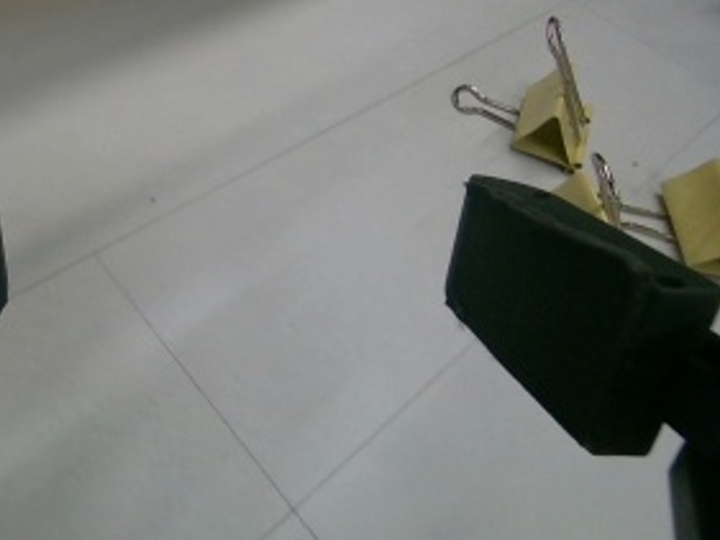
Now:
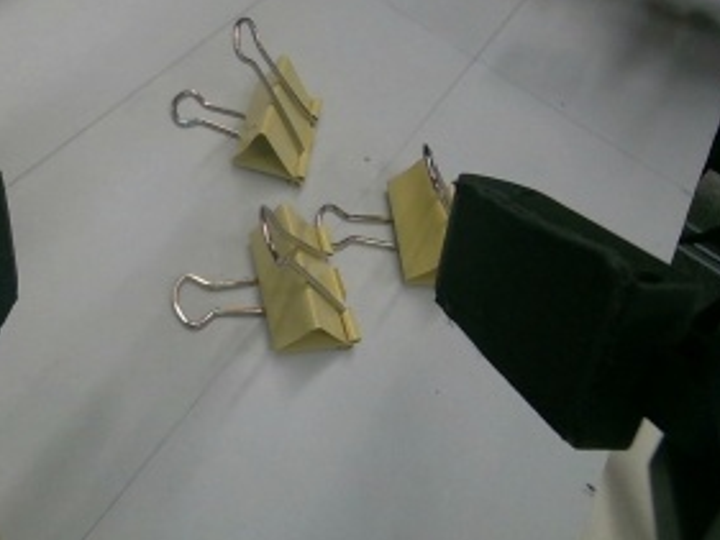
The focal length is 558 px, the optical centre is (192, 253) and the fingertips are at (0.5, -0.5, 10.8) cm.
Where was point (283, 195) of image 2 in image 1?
[558, 179]
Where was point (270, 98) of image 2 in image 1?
[562, 91]
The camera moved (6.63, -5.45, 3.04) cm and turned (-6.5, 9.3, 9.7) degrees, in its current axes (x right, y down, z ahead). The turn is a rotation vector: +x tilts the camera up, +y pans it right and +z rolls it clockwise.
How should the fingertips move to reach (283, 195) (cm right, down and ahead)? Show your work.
Same point in image 1: (558, 179)
Lens distortion: small
Without the rotation = (558, 179) rotated by (6.5, -9.3, -9.7) degrees = (427, 72)
Disparity in x = 427 - 283 = 144 px
Pixels from centre = 427 - 192 = 235 px
Depth = (focal length * move right - pixels from centre * move ahead) / disparity = (558 * 6.63 - 235 * 3.04) / 144 = (3699.54 - 714.4) / 144 = 2985.14 / 144 = 20.7 cm
Right of the camera = (x - centre x) * depth / focal length = (283 - 192) * 20.7 / 558 = 3.4 cm
Down from the camera = (y - centre y) * depth / focal length = (195 - 253) * 20.7 / 558 = -2.2 cm
Offset = (right, down, depth) - fingertips = (3.4, -2.2, 20.7) - (0.5, -0.5, 10.8) = (2.9, -1.7, 9.9) cm
Would closing now pinch that exact spot? no
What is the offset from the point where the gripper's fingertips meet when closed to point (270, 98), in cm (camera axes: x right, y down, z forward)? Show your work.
Same point in image 1: (562, 91)
Lens distortion: small
Without the rotation = (562, 91) rotated by (6.5, -9.3, -9.7) degrees = (421, -14)
Disparity in x = 421 - 270 = 151 px
Pixels from centre = 421 - 192 = 229 px
Depth = (focal length * move right - pixels from centre * move ahead) / disparity = (558 * 6.63 - 229 * 3.04) / 151 = (3699.54 - 696.16) / 151 = 3003.38 / 151 = 19.9 cm
Right of the camera = (x - centre x) * depth / focal length = (270 - 192) * 19.9 / 558 = 2.8 cm
Down from the camera = (y - centre y) * depth / focal length = (98 - 253) * 19.9 / 558 = -5.5 cm
Offset = (right, down, depth) - fingertips = (2.8, -5.5, 19.9) - (0.5, -0.5, 10.8) = (2.3, -5.0, 9.1) cm
Would closing now pinch that exact spot? no
